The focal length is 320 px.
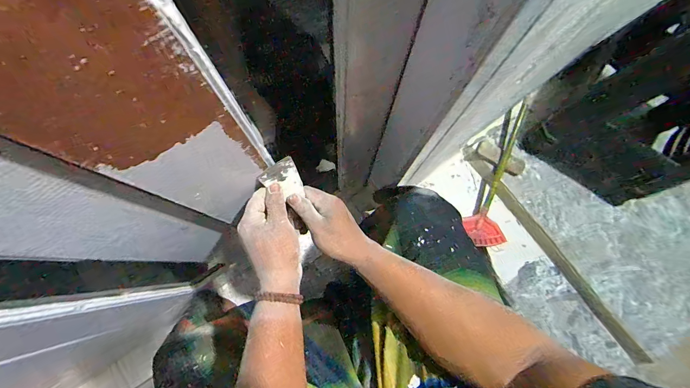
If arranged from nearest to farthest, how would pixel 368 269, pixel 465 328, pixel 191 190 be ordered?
pixel 465 328, pixel 368 269, pixel 191 190

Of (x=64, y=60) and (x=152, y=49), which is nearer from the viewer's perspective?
(x=64, y=60)

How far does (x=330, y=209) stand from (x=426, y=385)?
253 millimetres

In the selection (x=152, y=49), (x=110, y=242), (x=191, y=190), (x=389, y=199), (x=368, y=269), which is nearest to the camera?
(x=152, y=49)

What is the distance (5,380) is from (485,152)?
1400mm

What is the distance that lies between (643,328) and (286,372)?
1125 mm

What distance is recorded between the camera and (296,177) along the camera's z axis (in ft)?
1.369

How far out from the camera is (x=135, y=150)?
0.214 metres

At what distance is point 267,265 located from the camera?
364 millimetres

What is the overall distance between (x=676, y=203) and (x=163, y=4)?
1374mm

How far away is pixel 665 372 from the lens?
92.5 cm

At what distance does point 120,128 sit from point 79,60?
0.054 meters

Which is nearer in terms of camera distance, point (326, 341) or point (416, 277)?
point (416, 277)

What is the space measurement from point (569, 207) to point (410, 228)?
0.777 m

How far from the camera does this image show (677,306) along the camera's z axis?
97.8 cm

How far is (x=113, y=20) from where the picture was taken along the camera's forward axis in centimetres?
14.0

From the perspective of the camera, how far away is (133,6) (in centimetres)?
14.1

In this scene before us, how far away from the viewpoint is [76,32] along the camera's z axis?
0.135 metres

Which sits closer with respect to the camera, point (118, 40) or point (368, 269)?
point (118, 40)

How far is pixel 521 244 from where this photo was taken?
40.13 inches

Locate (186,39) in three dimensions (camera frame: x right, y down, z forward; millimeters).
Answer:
(-85, -83, 173)

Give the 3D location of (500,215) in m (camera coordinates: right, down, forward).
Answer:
(0.512, 0.071, 1.064)

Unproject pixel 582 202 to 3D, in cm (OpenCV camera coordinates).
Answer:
(72.9, 2.7, 99.1)
